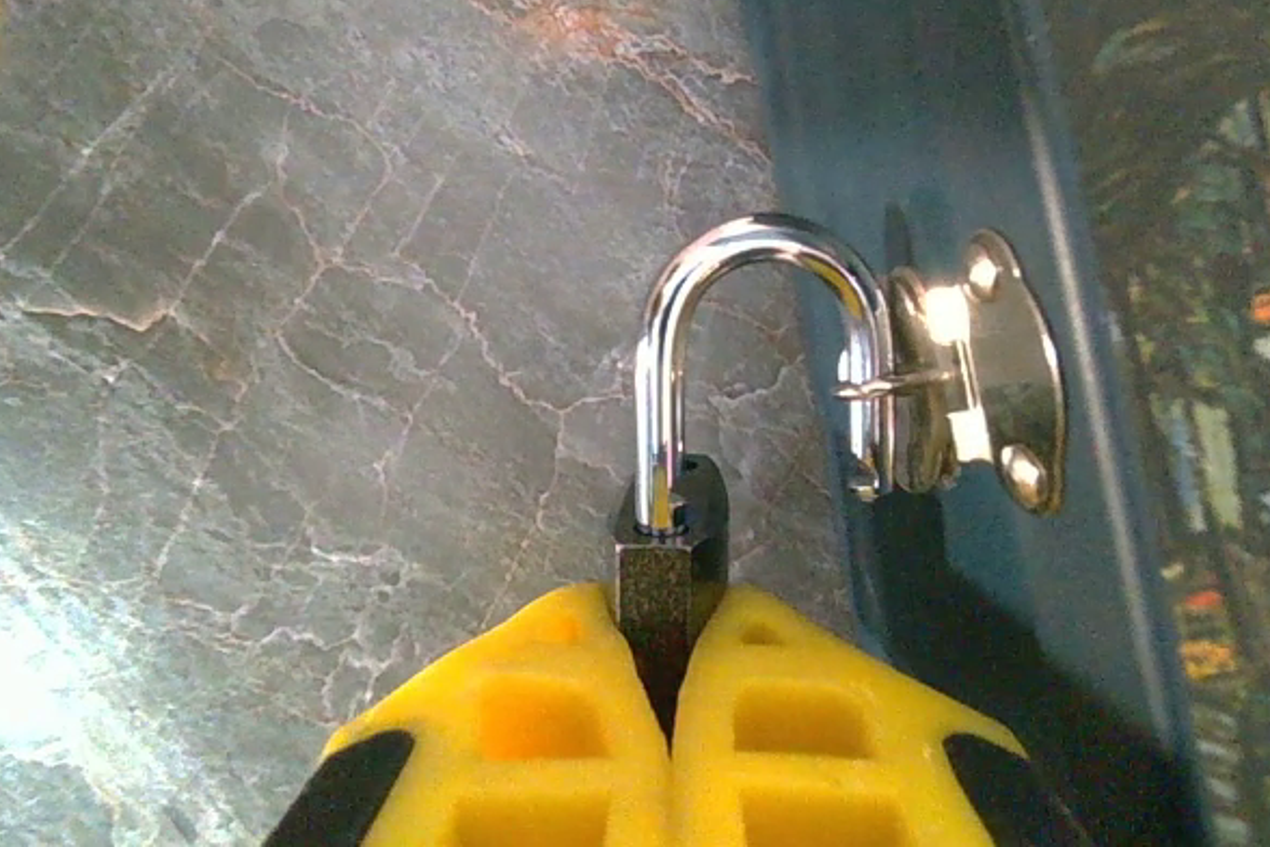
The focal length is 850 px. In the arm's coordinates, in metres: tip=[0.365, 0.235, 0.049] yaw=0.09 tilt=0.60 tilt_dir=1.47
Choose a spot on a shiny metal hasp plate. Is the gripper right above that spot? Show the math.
Shiny metal hasp plate: at (979, 370)
Where the gripper would land: (651, 588)
Offset right in the image ≈ 0.021 m
Offset up in the image ≈ 0.027 m
Image right, in the arm's axes = (cos(yaw), sin(yaw)) = (cos(0.09), sin(0.09)) = (0.996, 0.090)
Image up, in the arm's axes = (-sin(yaw), cos(yaw)) = (-0.090, 0.996)
Move = offset right × image right + offset up × image up = 0.021 × (0.996, 0.090) + 0.027 × (-0.090, 0.996) = (0.018, 0.029) m
Target = tip + move = (0.365, 0.235) + (0.018, 0.029) = (0.383, 0.264) m
Distance to move = √(0.018² + 0.029²) = 0.034 m
Lined up (within 0.02 m)? 0.034 ≥ 0.02, so no
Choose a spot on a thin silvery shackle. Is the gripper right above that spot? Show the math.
Thin silvery shackle: at (659, 420)
Where the gripper would land: (651, 588)
Offset right in the image ≈ -0.005 m
Offset up in the image ≈ 0.024 m
Image right, in the arm's axes = (cos(yaw), sin(yaw)) = (cos(0.09), sin(0.09)) = (0.996, 0.090)
Image up, in the arm's axes = (-sin(yaw), cos(yaw)) = (-0.090, 0.996)
Move = offset right × image right + offset up × image up = -0.005 × (0.996, 0.090) + 0.024 × (-0.090, 0.996) = (-0.007, 0.023) m
Target = tip + move = (0.365, 0.235) + (-0.007, 0.023) = (0.358, 0.258) m
Distance to move = √((-0.007)² + 0.023²) = 0.024 m
Lined up (within 0.02 m)? 0.024 ≥ 0.02, so no
